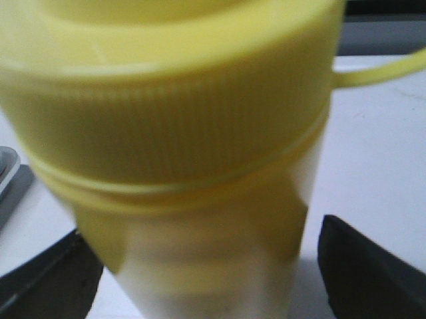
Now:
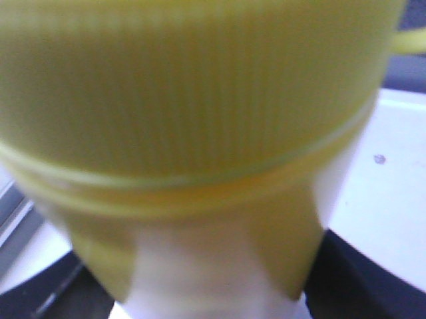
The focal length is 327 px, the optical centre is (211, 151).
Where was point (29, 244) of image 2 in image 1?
out of view
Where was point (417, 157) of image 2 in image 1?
[356, 109]
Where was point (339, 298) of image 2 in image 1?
on the gripper
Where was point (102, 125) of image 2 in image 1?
out of view
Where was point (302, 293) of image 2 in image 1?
on the gripper
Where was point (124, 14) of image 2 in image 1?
out of view
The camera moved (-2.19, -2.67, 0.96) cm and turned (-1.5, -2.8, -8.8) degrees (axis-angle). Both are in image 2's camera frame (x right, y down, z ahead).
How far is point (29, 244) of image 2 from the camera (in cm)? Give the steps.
In image 1: out of view, so can't triangulate
Depth ~ 21.7 cm
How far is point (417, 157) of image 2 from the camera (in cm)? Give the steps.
In image 1: (356, 109)
Lens distortion: small
Without the rotation = (356, 109) rotated by (1.5, 2.8, 8.8) degrees = (382, 124)
Disparity in x = 382 - 417 = -35 px
Pixels from centre = 382 - 211 = 171 px
Depth = (focal length * move right - pixels from centre * move ahead) / disparity = (327 * (-2.19) - 171 * 0.96) / (-35) = (-716.13 - 164.16) / (-35) = -880.29 / (-35) = 25.2 cm
